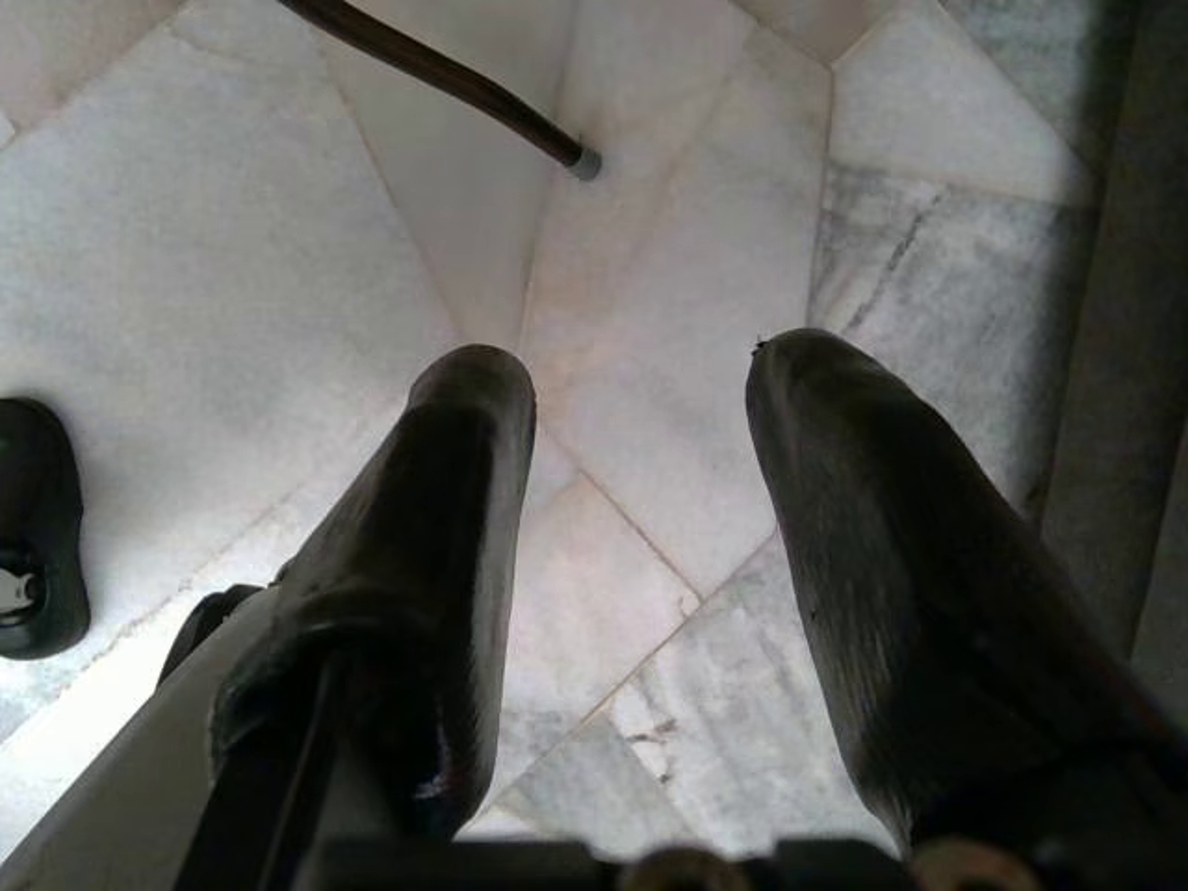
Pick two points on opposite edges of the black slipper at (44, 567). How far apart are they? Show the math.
True span ≈ 19.4 cm
Endpoints: (44, 407), (44, 656)
Span in the image = 656 - 407 = 249 px
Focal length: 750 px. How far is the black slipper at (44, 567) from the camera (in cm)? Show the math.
Depth = focal length × true span / span in the image = 750 × 19.4 / 249 = 58.4 cm
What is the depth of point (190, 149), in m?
0.58
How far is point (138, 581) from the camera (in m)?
0.60
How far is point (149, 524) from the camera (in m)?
0.59
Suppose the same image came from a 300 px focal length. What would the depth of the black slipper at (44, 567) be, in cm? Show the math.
Depth = focal length × true span / span in the image = 300 × 19.4 / 249 = 23.4 cm
